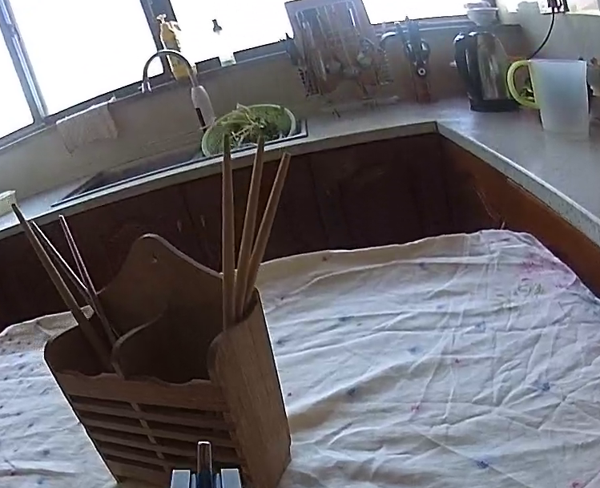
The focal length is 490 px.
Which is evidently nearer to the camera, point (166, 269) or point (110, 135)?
point (166, 269)

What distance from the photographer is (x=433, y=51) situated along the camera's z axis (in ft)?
5.084

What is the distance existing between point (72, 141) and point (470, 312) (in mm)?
1731

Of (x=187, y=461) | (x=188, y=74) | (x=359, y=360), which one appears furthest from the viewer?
(x=188, y=74)

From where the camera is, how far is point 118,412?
0.307m

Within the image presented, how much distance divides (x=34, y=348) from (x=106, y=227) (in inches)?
31.12

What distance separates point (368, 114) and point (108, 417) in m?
1.321

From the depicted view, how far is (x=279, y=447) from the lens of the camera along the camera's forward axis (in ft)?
1.089

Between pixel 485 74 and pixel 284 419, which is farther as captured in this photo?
pixel 485 74

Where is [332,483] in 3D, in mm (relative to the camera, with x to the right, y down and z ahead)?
(28, 166, 319)

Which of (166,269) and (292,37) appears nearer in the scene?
(166,269)

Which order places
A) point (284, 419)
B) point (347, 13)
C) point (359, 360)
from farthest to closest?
point (347, 13), point (359, 360), point (284, 419)

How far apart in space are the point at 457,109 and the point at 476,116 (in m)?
0.165

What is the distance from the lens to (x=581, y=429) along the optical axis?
1.023 ft

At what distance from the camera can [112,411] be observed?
1.009ft

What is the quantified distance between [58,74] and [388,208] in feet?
5.023

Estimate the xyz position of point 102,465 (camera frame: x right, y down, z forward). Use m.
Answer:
(-0.169, 0.189, 0.370)

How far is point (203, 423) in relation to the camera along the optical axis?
28.2 centimetres

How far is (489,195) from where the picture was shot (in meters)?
0.955

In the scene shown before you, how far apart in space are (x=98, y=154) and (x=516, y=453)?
1839mm

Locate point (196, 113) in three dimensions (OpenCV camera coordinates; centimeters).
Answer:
(-33.7, -46.3, 165.6)

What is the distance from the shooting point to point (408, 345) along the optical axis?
0.458 metres

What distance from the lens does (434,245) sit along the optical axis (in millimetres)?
611
